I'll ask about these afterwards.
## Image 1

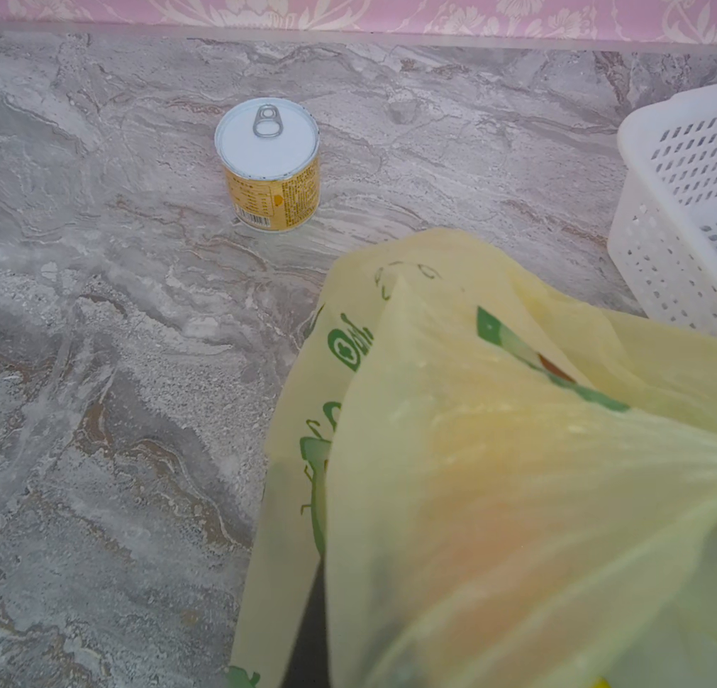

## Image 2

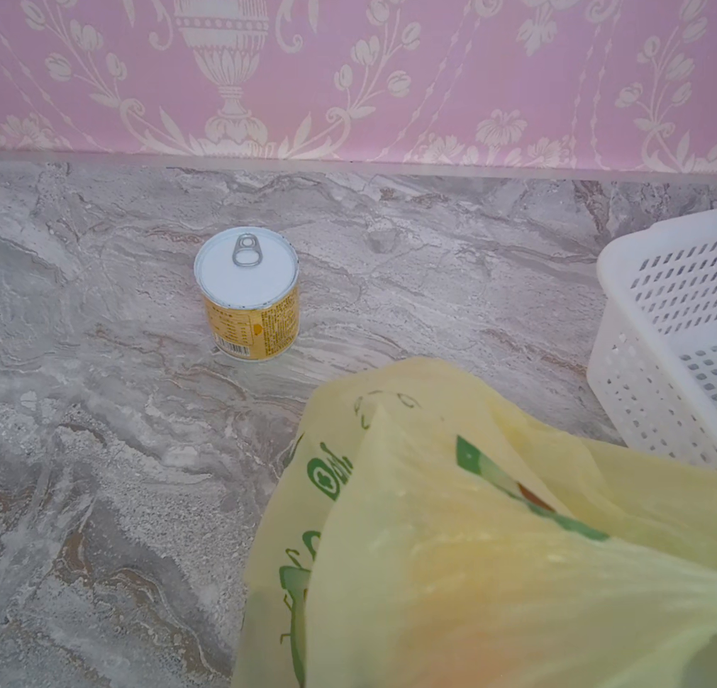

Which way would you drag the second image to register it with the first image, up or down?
Up

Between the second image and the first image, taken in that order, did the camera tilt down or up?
Down

